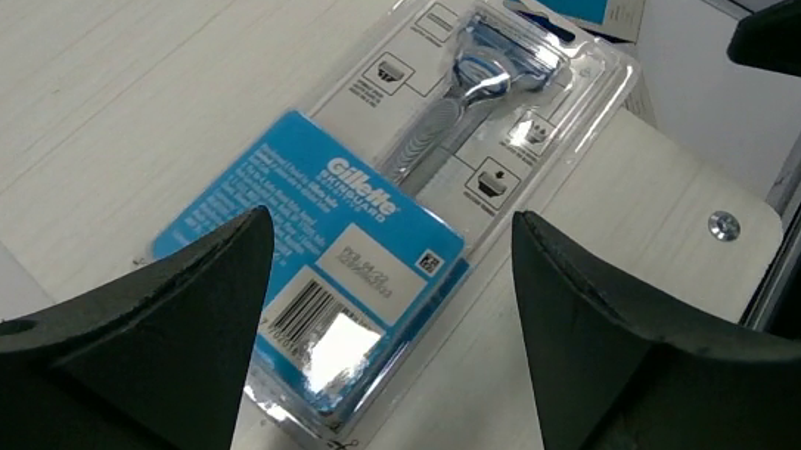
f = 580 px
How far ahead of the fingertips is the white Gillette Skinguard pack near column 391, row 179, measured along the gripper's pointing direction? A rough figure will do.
roughly 5 cm
